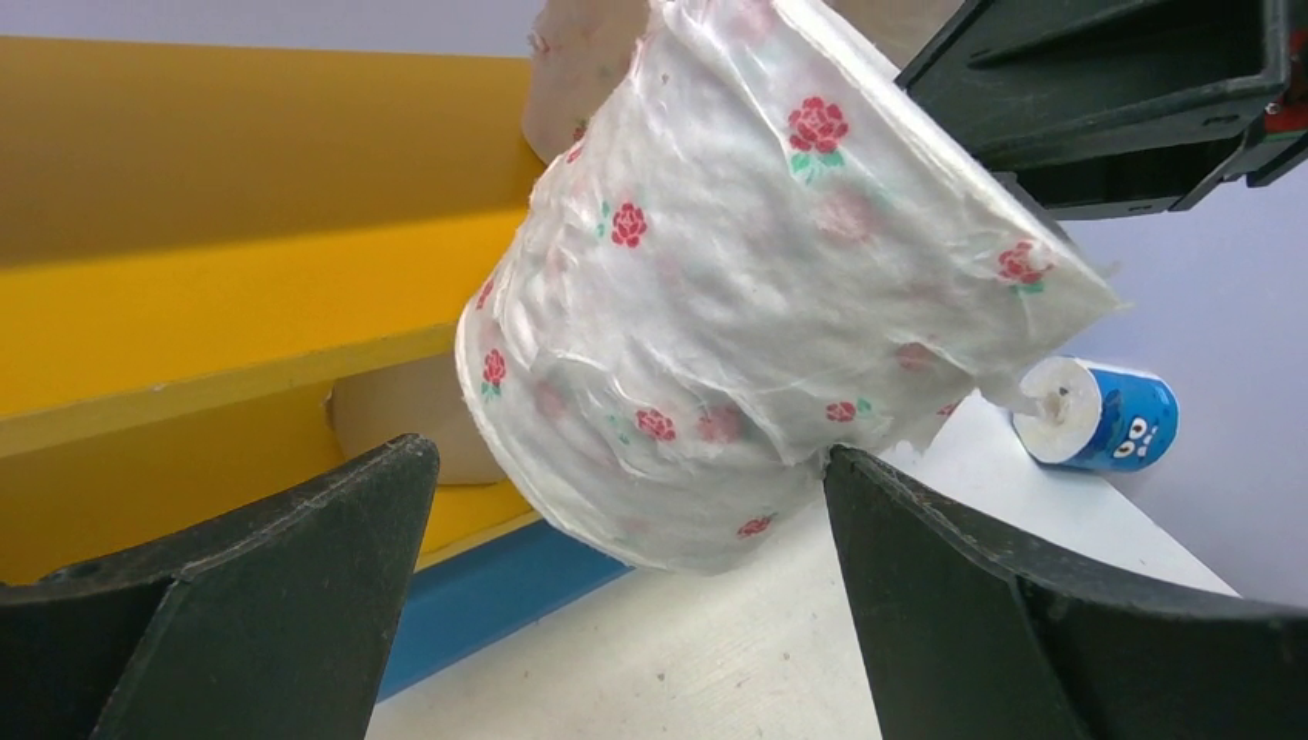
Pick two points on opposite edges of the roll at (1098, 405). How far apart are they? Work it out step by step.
Real size ≈ 10.5 cm
Edges: (1086, 469), (1107, 366)
Size in the image = √((1107 − 1086)² + (469 − 366)²) = 105 px
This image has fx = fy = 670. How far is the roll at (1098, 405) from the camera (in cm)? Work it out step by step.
Depth = focal length × real size / size in the image = 670 × 10.5 / 105 = 67.0 cm
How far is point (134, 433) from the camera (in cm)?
28.9
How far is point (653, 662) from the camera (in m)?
0.43
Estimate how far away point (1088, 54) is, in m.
0.14
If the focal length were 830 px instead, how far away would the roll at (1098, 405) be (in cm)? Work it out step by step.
Depth = focal length × real size / size in the image = 830 × 10.5 / 105 = 83.0 cm
